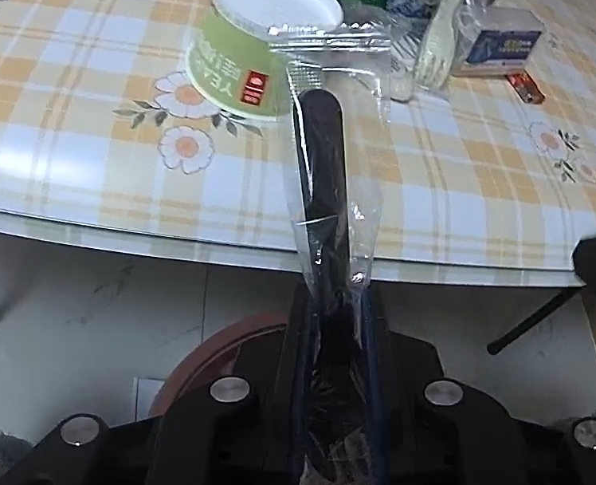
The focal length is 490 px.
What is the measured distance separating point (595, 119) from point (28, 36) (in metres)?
0.47

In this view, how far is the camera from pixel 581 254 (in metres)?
0.15

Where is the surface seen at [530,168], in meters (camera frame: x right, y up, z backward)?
(0.160, 0.047, -0.308)

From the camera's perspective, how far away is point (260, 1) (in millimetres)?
238

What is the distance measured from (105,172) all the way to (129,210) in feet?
0.07

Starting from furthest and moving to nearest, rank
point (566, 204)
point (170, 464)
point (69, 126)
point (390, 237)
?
point (566, 204), point (390, 237), point (69, 126), point (170, 464)

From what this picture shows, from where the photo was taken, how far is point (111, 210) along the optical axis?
0.712 feet

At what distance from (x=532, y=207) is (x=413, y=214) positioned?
93 mm

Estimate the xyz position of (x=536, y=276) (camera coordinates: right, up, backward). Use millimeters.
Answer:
(151, -25, -287)

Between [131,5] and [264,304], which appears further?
[264,304]

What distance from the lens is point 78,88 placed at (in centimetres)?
23.0

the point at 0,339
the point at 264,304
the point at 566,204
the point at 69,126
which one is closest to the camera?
the point at 69,126

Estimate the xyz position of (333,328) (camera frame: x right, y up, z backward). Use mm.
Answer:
(8, -20, -115)

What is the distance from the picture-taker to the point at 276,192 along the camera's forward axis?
0.24m

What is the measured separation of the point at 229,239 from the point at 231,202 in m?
0.02

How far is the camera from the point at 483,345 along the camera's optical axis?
812mm

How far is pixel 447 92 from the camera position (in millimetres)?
327

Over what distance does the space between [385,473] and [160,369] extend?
63.1 centimetres

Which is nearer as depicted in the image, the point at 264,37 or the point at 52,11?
the point at 264,37

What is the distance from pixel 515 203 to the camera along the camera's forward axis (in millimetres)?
284

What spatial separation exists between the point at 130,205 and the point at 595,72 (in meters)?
0.51

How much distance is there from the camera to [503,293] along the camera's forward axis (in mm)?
885
